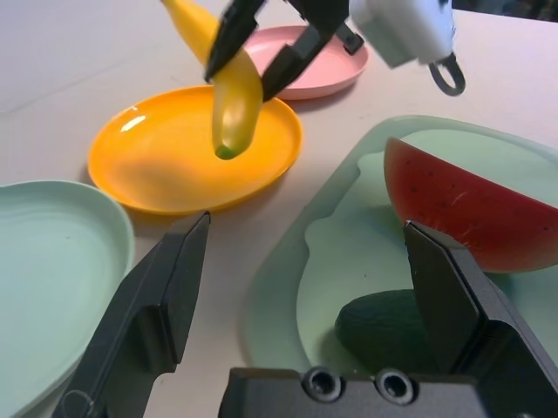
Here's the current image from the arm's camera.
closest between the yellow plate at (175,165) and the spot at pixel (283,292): the spot at pixel (283,292)
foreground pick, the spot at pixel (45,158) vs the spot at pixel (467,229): the spot at pixel (467,229)
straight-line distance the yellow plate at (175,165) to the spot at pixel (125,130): 8.1 cm
